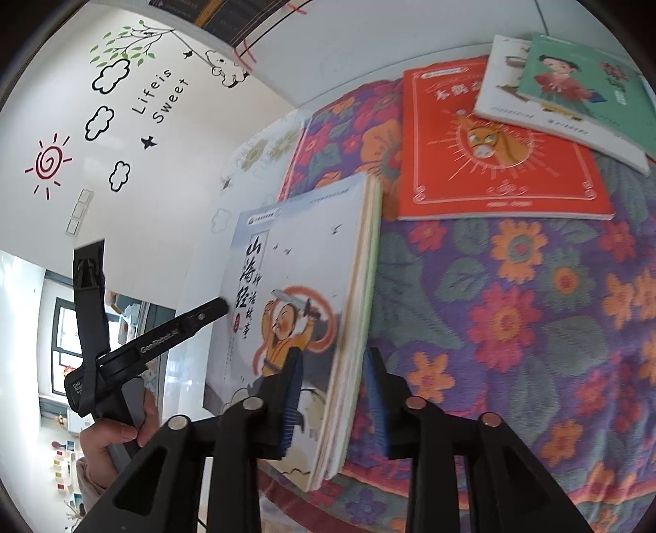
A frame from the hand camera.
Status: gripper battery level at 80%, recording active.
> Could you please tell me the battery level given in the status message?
80%
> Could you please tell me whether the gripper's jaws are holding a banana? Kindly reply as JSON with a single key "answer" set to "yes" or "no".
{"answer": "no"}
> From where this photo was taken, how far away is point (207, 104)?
Point (207, 104) appears at a camera distance of 121.2 cm.
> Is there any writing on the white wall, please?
Yes, there is.
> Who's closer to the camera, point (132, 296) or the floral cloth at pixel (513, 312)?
Of point (132, 296) and the floral cloth at pixel (513, 312), nearest the camera position is the floral cloth at pixel (513, 312).
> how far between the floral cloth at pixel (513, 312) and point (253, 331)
distance from the floral cloth at pixel (513, 312) to point (253, 331) is roughly 19.2 cm
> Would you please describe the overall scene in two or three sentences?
A black two-jaw gripper reaches toward some illustrated books lying on a colourful flowered cloth. To the left, a hand holds another black device in front of a white wall decorated with drawings and writing. A window and some shelving can be seen further back in the room.
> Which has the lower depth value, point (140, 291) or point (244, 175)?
Of the two, point (140, 291) and point (244, 175), the one nearest the camera is point (244, 175).
